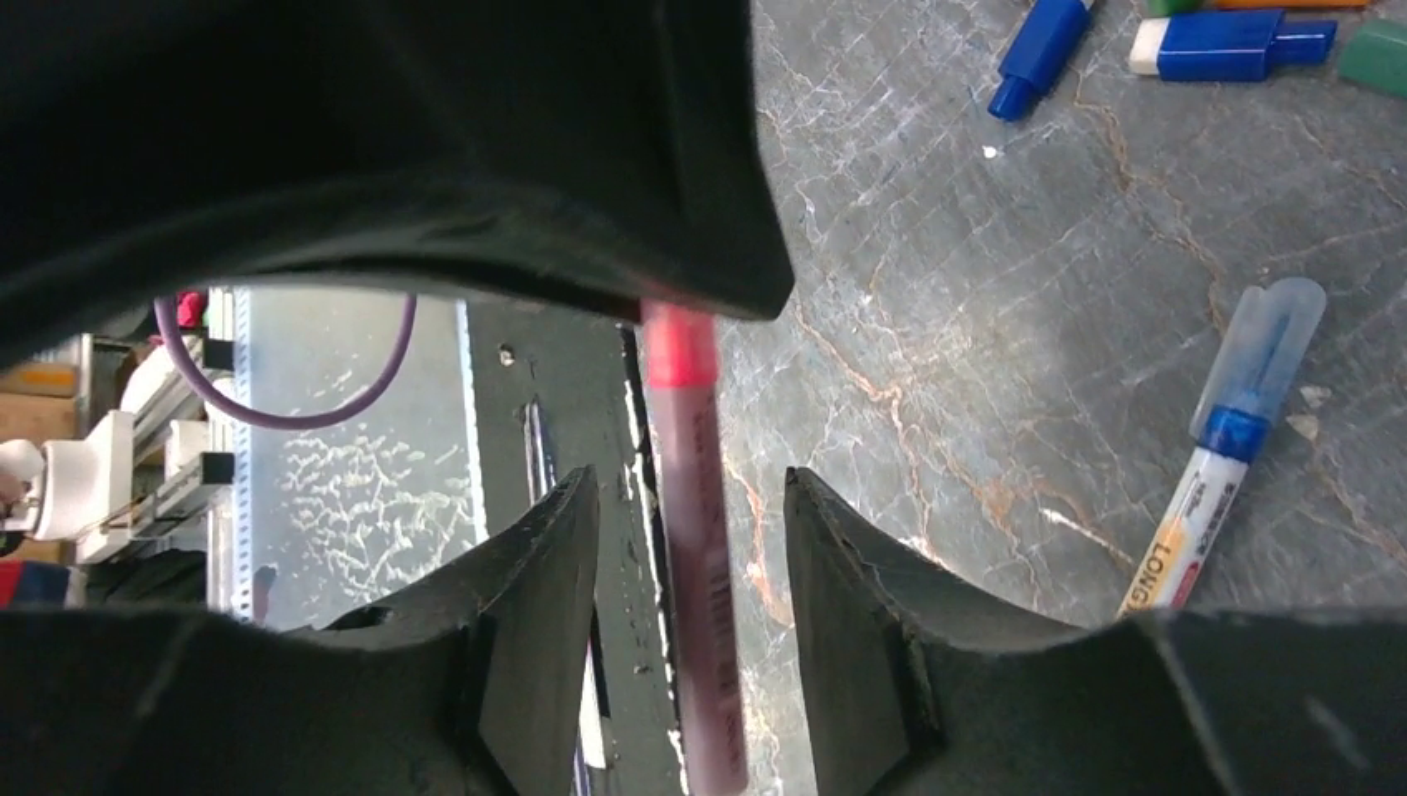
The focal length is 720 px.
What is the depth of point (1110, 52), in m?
0.199
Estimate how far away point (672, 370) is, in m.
0.119
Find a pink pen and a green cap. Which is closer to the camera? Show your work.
Pink pen: at (681, 355), depth: about 11.8 cm
Green cap: at (1374, 50), depth: about 15.8 cm
Depths: 11.8 < 15.8
Closer to the camera: pink pen
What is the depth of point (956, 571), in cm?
21.5
